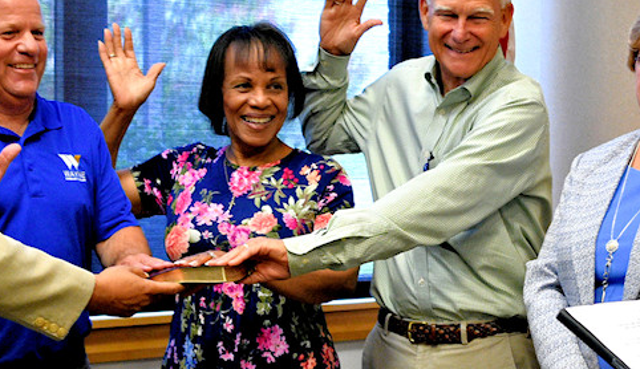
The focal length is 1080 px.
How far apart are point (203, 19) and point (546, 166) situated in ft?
4.06

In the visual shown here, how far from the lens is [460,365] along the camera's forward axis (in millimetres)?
2386

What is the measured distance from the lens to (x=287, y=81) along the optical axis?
100 inches

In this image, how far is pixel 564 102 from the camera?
10.7ft

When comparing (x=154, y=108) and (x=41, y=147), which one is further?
(x=154, y=108)

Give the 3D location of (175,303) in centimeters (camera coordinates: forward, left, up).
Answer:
(247, 33, -27)

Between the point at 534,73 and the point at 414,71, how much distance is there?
81 cm

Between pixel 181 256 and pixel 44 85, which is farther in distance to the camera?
pixel 44 85

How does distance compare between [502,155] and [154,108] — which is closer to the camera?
[502,155]

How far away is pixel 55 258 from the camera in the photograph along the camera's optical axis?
79.2 inches

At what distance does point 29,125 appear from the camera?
2.29 metres

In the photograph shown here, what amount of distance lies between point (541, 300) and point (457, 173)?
1.07 feet

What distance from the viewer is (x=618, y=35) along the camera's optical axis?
3.12m

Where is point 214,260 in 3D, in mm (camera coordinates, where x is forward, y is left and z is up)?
(2254, 220, -159)

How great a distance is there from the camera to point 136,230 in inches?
92.6

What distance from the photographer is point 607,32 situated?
10.3ft

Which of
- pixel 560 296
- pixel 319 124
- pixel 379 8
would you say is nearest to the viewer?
pixel 560 296

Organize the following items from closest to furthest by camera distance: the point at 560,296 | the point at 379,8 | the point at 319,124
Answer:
the point at 560,296, the point at 319,124, the point at 379,8

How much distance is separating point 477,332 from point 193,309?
637mm

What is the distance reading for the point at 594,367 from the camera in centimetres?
216

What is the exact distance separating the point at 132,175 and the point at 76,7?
0.72 meters

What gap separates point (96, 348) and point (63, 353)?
73cm

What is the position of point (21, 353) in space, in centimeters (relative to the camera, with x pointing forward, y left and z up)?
(214, 59, -33)
